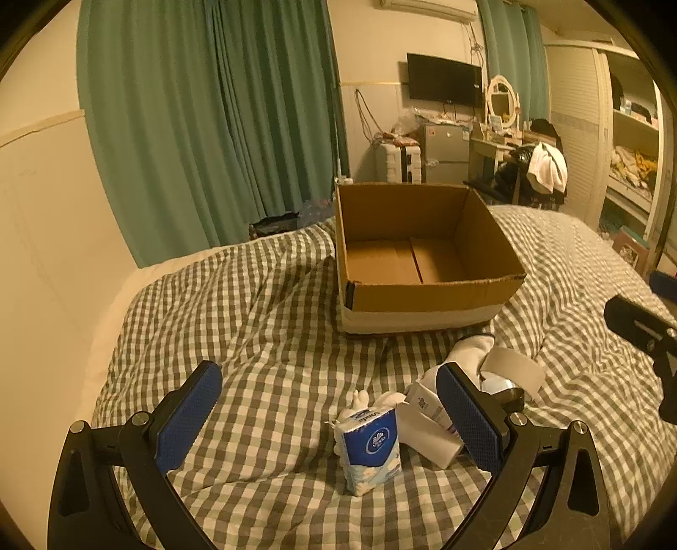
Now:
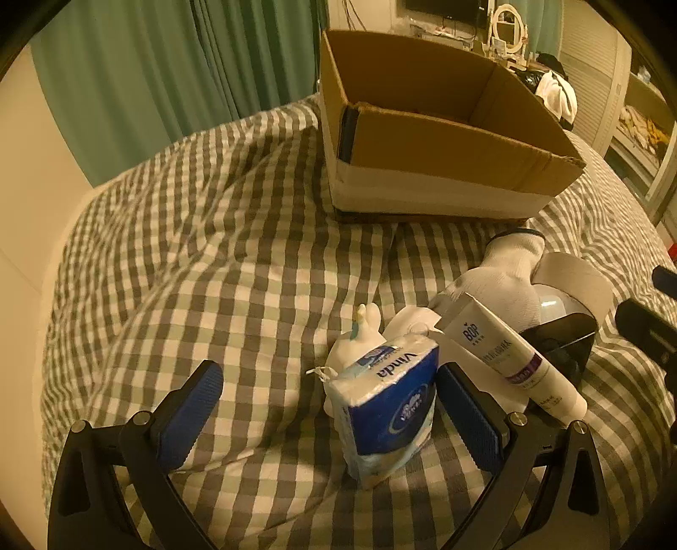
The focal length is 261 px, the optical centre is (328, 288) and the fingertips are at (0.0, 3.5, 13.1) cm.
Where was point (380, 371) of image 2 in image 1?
[360, 420]
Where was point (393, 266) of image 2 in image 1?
[383, 367]
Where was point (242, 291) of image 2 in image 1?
[287, 381]
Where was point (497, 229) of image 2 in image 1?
[464, 332]
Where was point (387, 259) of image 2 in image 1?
[379, 363]
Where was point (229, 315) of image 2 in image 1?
[278, 395]
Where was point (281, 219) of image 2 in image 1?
[310, 337]
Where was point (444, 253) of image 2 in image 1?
[418, 356]
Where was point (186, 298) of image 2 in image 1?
[252, 383]
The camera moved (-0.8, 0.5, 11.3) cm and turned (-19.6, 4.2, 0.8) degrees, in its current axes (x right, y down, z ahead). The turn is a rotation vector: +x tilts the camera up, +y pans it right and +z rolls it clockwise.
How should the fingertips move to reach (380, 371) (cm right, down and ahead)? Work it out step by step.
Same point in image 1: (360, 420)
Lens distortion: too large to triangulate
Depth: about 8.3 cm
Right of the camera: about 1.7 cm
Down from the camera: about 2.8 cm
From the fingertips = (right, down, depth) - fingertips = (1.7, 2.8, 8.3) - (0.0, 3.5, 13.1) = (1.7, -0.7, -4.8) cm
Between the fingers? no
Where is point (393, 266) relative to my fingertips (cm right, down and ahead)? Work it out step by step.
Same point in image 1: (383, 367)
Lens distortion: small
Corrected for the turn = (383, 367) rotated by (19.6, -4.2, -0.8) degrees = (362, 274)
Disparity in x = 362 - 393 = -31 px
Pixels from centre = 362 - 328 = 34 px
Depth = (focal length * move right - pixels from centre * move ahead) / disparity = (261 * (-0.8) - 34 * 11.3) / (-31) = (-208.8 - 384.2) / (-31) = -593 / (-31) = 19.1 cm
Right of the camera: about 4.9 cm
Down from the camera: about -1.7 cm
From the fingertips = (right, down, depth) - fingertips = (4.9, -1.7, 19.1) - (0.0, 3.5, 13.1) = (4.9, -5.2, 6.0) cm
Between the fingers? no
